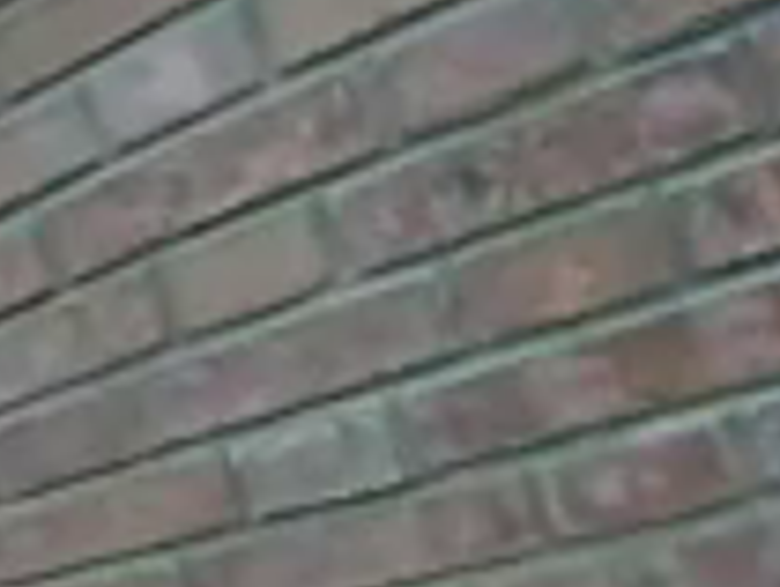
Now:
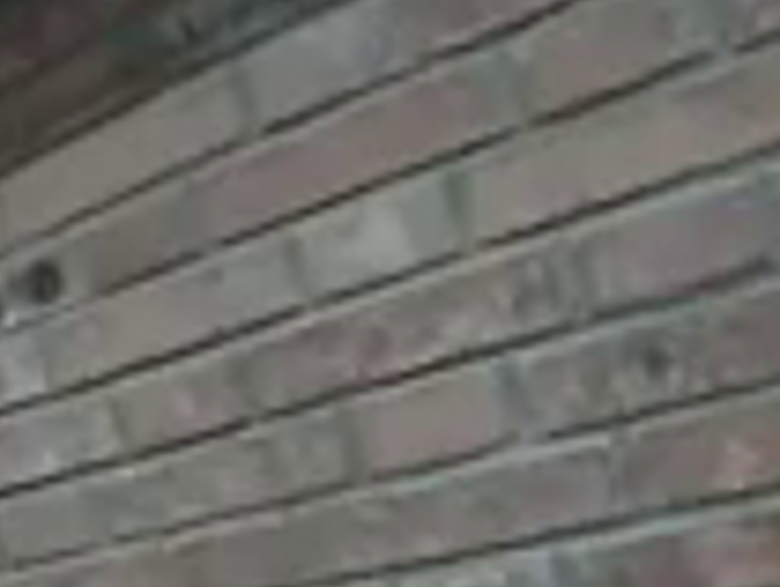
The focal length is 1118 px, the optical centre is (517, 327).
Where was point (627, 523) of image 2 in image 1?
[457, 360]
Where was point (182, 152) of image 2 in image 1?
out of view
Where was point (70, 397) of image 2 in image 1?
out of view
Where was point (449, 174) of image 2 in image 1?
out of view
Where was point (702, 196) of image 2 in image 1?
out of view
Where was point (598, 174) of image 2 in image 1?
out of view
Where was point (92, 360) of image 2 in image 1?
out of view
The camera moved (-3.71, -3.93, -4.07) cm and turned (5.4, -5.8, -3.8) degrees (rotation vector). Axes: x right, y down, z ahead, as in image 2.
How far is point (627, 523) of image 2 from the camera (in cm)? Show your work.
Match in image 1: (457, 360)
Lens distortion: small
Corrected for the turn = (457, 360) rotated by (-5.4, 5.8, 3.8) degrees = (565, 466)
Parallax in x = 565 − 627 = -62 px
Pixels from centre = 565 − 517 = 48 px
Depth = (focal length × move right − pixels from centre × move ahead) ÷ parallax = (1118 × (-3.71) − 48 × (-4.07)) ÷ (-62) = (-4147.78 − (-195.36)) ÷ (-62) = -3952.42 ÷ (-62) = 63.7 cm
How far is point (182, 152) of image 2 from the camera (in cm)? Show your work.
Match in image 1: out of view, so can't triangulate
Depth ≈ 72.4 cm
